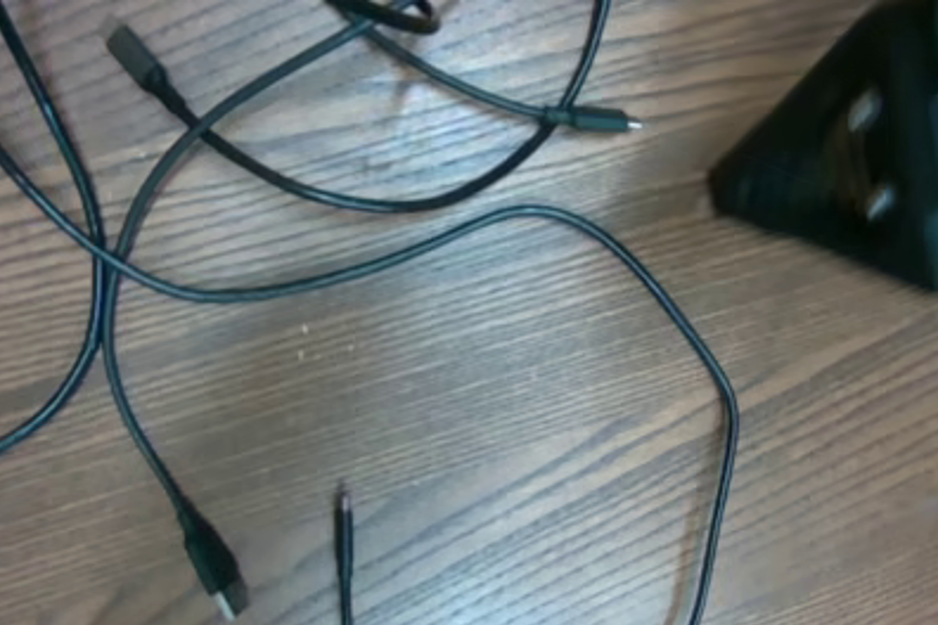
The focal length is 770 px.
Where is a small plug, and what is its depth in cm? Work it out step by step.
Location: (209, 552)
Endpoints: (183, 508), (240, 608)
Size in the image = √((240 - 183)² + (608 - 508)²) = 115 px
True size ≈ 4.9 cm
Depth = focal length × true size / size in the image = 770 × 4.9 / 115 = 32.8 cm
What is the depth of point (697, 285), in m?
0.34
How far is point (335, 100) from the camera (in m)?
0.30
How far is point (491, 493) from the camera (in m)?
0.34
